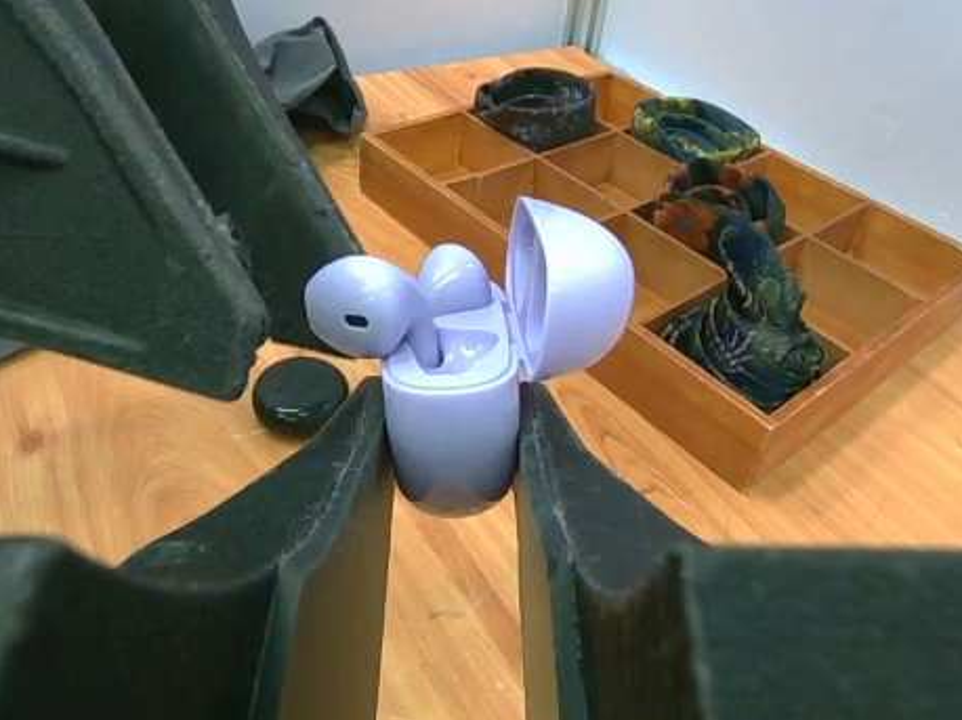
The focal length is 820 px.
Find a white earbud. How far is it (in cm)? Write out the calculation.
Pixel: (366, 309)
Endpoints: (306, 297), (430, 317)
Apparent span = √((430 - 306)² + (317 - 297)²) = 126 px
Physical span ≈ 1.8 cm
Depth = focal length × physical span / apparent span = 820 × 1.8 / 126 = 11.7 cm
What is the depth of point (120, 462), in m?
0.388
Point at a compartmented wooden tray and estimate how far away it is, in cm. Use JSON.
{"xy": [885, 280], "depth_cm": 49.9}
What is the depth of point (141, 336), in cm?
10.0
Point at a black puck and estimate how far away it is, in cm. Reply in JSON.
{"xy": [301, 389], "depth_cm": 41.4}
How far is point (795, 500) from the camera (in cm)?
41.5
